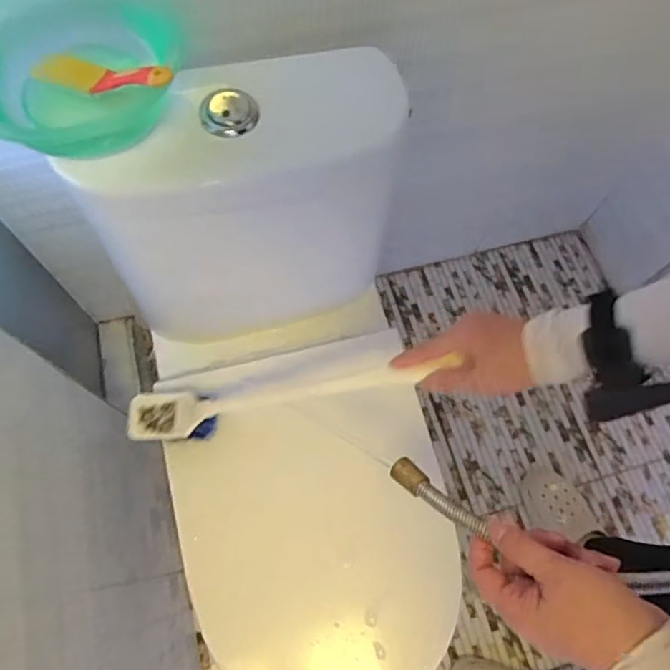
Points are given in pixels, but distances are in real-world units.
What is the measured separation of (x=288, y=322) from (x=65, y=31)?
0.453m

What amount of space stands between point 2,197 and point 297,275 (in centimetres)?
42.5

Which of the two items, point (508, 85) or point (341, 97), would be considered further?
point (508, 85)

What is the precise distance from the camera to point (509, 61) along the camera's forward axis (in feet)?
2.540

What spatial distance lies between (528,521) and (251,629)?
662 mm

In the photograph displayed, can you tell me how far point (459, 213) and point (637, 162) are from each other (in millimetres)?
348

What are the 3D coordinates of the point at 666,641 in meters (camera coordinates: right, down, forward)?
(0.182, 0.168, 0.292)

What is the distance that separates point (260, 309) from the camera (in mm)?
770

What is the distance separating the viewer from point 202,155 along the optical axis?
52.1 cm

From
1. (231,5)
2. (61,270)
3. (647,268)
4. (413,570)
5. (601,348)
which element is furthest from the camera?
(647,268)

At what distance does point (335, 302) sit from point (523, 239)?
0.731 meters

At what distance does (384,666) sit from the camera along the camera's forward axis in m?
0.628

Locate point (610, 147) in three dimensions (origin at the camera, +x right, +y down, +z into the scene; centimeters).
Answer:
(53.7, -36.4, 103.7)

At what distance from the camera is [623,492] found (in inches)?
44.30

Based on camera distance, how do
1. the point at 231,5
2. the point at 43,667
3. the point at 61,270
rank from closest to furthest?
the point at 43,667, the point at 231,5, the point at 61,270

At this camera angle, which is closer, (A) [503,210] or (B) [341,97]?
(B) [341,97]

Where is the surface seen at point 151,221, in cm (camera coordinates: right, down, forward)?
(-18.8, -11.6, 54.6)

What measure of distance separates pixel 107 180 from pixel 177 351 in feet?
1.127

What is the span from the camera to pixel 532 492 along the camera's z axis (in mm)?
1079

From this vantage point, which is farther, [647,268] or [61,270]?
[647,268]

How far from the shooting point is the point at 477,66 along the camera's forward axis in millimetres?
757

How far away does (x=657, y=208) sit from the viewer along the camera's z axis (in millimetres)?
1076

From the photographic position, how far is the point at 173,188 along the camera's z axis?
1.690 feet
